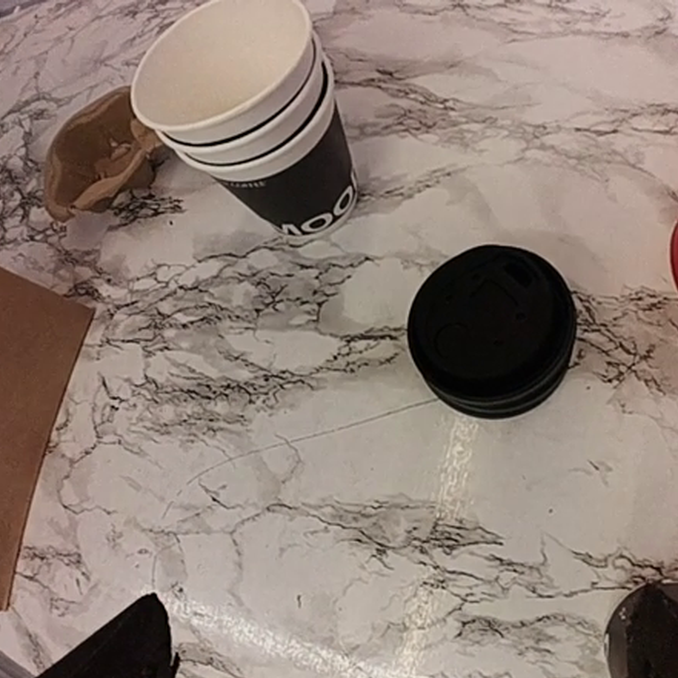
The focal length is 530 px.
To be horizontally centred in the wrist-camera photo, does the lid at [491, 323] need to move right or left?
left
Does a 0.4 m forward stroke of the gripper carry the fingertips past the lid? Write 1 for yes and 0 for no.
1
